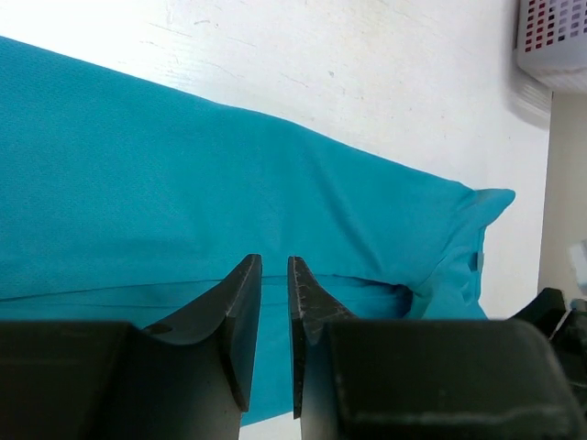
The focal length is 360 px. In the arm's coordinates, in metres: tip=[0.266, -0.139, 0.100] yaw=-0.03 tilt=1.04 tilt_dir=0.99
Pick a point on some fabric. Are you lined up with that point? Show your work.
Fabric: at (139, 182)
Going straight down, the gripper lands at: (181, 244)
Offset right in the picture ≈ -0.024 m
Offset up in the picture ≈ 0.036 m
Picture right, in the arm's axes = (cos(yaw), sin(yaw)) = (cos(-0.03), sin(-0.03)) = (1.000, -0.030)
Picture up, in the arm's axes = (-sin(yaw), cos(yaw)) = (0.030, 1.000)
Move = offset right × picture right + offset up × picture up = -0.024 × (1.000, -0.030) + 0.036 × (0.030, 1.000) = (-0.023, 0.037) m
New position = tip + move = (0.266, -0.139) + (-0.023, 0.037) = (0.243, -0.102) m
Length of the move = √((-0.023)² + 0.037²) = 0.044 m
Lined up (within 0.02 m)? 0.044 ≥ 0.02, so no
